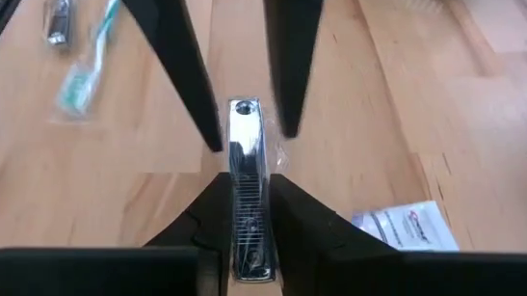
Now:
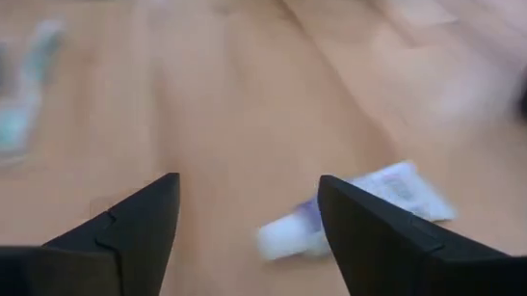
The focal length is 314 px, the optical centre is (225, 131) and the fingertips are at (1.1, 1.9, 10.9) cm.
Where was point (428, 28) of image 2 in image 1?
[506, 55]
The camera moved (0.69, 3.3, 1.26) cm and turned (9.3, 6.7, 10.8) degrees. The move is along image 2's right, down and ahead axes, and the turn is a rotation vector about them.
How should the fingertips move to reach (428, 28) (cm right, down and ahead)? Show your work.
Same point in image 1: (506, 55)
Lens distortion: small
Without the rotation = (506, 55) rotated by (-9.3, -6.7, -10.8) degrees = (426, 70)
Disparity in y = 70 - 28 = 42 px
Pixels from centre = 70 - 131 = -61 px
Depth = (focal length * move down - pixels from centre * move ahead) / disparity = (314 * 3.3 - (-61) * 1.26) / 42 = (1036.2 - (-76.86)) / 42 = 1113.06 / 42 = 26.5 cm
Right of the camera: about 17.4 cm
Down from the camera: about -8.8 cm
Offset = (right, down, depth) - fingertips = (17.4, -8.8, 26.5) - (1.1, 1.9, 10.9) = (16.3, -10.7, 15.6) cm
Would closing now pinch that exact spot? no
